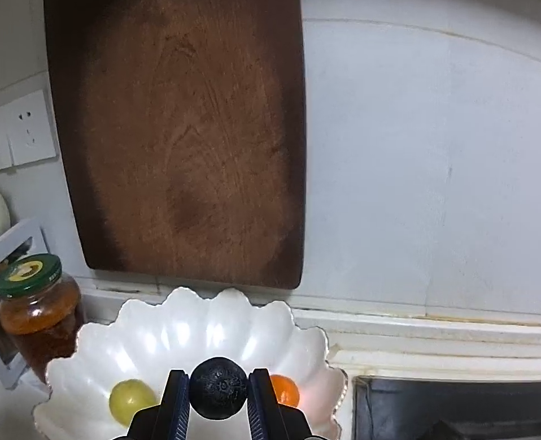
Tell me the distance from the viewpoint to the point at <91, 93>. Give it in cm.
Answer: 30.7
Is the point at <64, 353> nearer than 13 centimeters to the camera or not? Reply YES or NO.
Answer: NO
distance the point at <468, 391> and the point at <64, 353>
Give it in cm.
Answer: 45.4
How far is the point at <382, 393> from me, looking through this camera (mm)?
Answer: 322
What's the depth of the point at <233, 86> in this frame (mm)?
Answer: 289
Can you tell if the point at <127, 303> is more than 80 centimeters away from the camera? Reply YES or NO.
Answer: NO
